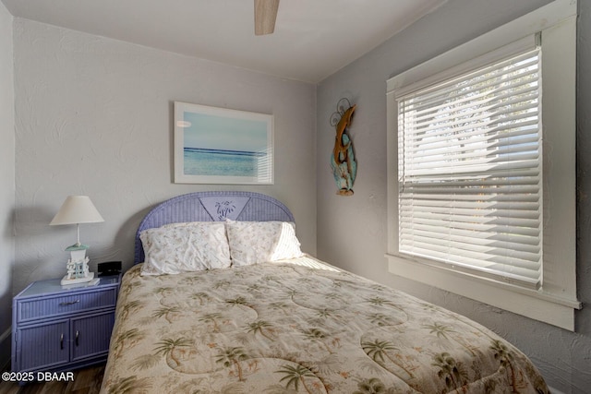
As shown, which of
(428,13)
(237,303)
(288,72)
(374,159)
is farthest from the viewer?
(288,72)

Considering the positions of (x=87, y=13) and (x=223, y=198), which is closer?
(x=87, y=13)

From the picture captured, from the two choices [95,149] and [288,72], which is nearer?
[95,149]

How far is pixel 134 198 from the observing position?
2.55 m

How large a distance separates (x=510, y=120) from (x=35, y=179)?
3.23 metres

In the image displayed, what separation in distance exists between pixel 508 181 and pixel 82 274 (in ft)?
9.46

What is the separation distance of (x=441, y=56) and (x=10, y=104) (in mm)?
3066

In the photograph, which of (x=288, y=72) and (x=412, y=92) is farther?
(x=288, y=72)

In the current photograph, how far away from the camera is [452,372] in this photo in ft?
3.35

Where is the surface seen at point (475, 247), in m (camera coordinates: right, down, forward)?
(1.09, 0.31, 1.79)

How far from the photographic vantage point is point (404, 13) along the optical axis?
2.10m

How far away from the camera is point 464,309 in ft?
6.16

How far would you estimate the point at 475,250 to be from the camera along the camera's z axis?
5.85 feet

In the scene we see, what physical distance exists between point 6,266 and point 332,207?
2.72 m

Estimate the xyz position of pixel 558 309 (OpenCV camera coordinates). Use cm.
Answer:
(129, 55, 144)

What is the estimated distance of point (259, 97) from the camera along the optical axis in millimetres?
3104

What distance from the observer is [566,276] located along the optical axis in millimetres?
1404

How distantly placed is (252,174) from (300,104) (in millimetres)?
1007

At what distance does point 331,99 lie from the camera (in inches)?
125

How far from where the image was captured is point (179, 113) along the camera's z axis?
106 inches

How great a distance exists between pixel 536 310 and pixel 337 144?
2.00m

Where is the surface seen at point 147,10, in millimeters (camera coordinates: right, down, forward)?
(-1048, -1319, 2074)

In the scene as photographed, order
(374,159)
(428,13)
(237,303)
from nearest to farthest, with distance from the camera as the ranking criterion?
(237,303) → (428,13) → (374,159)
